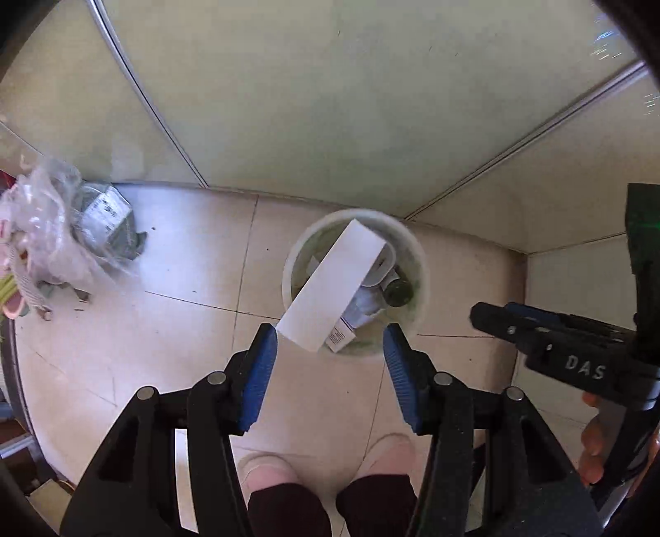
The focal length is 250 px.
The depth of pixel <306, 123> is 20.8 centimeters.
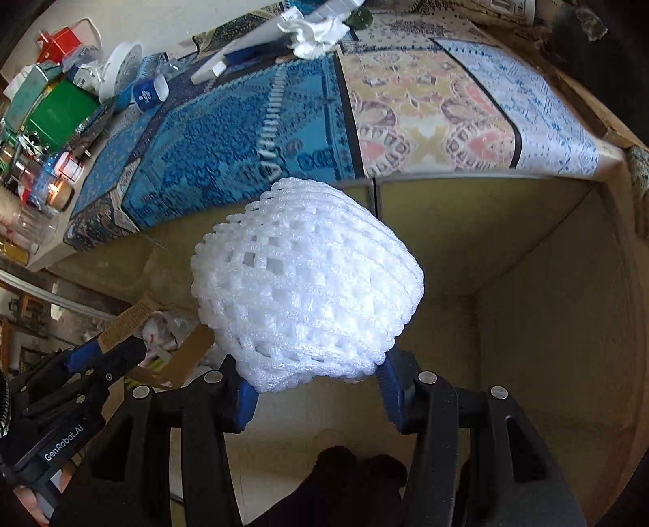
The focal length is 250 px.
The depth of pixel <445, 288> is 63.8 centimeters.
